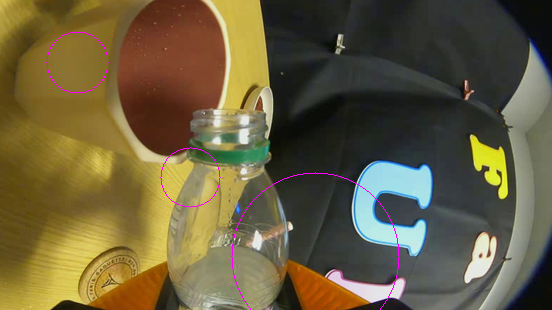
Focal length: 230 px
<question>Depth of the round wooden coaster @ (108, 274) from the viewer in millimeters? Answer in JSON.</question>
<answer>{"estimate_mm": 156}</answer>
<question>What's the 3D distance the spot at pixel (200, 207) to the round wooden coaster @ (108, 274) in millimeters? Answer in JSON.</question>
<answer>{"estimate_mm": 187}</answer>
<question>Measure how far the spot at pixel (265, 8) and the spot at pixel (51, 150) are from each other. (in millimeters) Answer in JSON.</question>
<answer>{"estimate_mm": 978}</answer>
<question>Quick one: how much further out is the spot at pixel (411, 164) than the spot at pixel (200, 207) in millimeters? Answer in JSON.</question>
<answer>{"estimate_mm": 617}</answer>
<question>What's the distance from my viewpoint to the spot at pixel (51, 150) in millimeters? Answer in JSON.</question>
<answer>{"estimate_mm": 102}</answer>
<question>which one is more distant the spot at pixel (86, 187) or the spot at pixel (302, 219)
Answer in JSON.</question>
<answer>{"estimate": "spot at pixel (302, 219)"}</answer>
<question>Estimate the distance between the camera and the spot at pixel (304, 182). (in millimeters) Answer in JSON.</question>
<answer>{"estimate_mm": 685}</answer>
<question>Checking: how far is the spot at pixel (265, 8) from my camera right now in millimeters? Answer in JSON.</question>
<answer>{"estimate_mm": 782}</answer>
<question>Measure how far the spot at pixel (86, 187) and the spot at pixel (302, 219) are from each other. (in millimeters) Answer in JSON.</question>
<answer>{"estimate_mm": 566}</answer>
